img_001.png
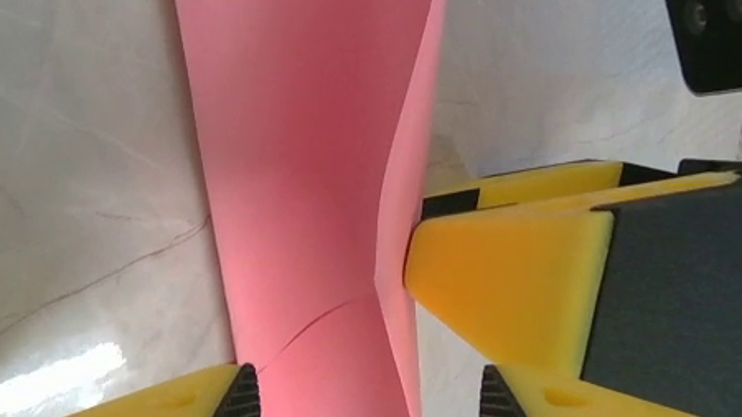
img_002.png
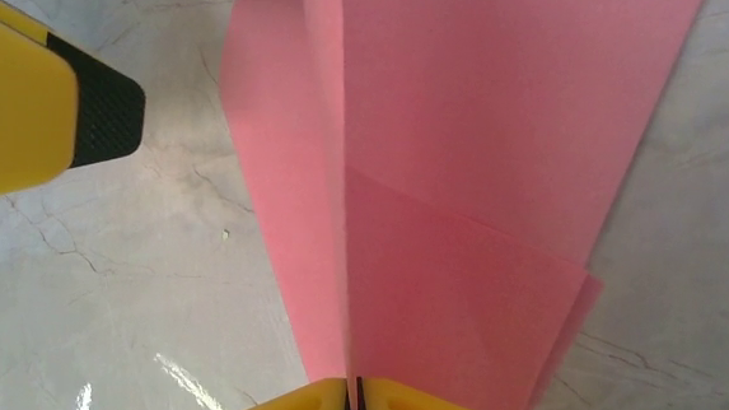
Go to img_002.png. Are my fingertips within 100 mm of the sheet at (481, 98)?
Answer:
Yes.
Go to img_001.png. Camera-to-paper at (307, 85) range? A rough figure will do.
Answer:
The depth is 124 mm.
